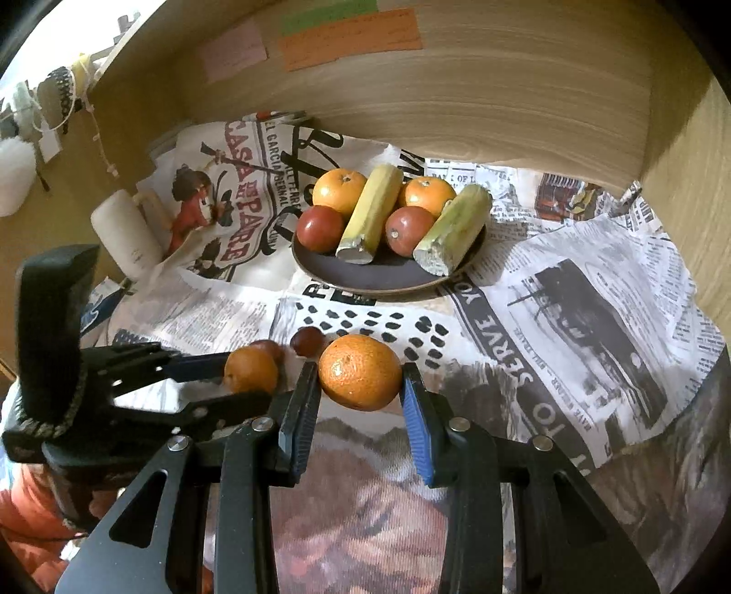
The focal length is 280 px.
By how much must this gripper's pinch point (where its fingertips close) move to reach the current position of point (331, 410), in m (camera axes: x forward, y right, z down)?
(0.037, -0.017, 0.031)

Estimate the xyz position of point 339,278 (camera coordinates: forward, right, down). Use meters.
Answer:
(0.236, -0.015, -0.020)

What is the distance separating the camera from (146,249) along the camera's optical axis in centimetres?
35.5

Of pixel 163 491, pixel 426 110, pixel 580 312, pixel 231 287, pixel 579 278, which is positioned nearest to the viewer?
pixel 163 491

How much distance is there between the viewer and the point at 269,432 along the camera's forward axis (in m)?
0.07

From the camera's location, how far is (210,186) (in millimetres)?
364

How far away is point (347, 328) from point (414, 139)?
295 millimetres

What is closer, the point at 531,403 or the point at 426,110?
the point at 531,403

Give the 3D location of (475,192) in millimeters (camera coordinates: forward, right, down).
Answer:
(226, 107, -100)

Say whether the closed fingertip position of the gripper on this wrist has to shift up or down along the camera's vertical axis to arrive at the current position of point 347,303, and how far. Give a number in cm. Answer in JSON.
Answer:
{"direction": "up", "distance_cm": 3.6}

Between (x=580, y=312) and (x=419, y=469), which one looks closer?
(x=419, y=469)

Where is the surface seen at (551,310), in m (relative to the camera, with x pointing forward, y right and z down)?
(0.188, 0.156, 0.007)

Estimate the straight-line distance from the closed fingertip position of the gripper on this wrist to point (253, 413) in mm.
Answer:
75

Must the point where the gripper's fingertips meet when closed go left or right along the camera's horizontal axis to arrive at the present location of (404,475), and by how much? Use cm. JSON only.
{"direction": "right", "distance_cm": 2.4}

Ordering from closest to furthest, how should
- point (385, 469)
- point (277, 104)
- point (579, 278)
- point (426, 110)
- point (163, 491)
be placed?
point (163, 491) < point (385, 469) < point (579, 278) < point (426, 110) < point (277, 104)

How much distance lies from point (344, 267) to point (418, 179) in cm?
11.9

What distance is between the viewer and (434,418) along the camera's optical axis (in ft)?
0.26

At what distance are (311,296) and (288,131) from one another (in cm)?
22.2

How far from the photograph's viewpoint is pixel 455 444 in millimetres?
70

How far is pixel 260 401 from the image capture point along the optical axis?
6.19 inches

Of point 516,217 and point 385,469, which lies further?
point 516,217

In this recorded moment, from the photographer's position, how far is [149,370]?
0.497ft

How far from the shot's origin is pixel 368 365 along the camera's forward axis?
102 millimetres

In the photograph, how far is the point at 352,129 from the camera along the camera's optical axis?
366 millimetres

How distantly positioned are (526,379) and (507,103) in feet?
1.06

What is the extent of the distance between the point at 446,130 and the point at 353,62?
0.16 metres

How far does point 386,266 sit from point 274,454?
0.665ft
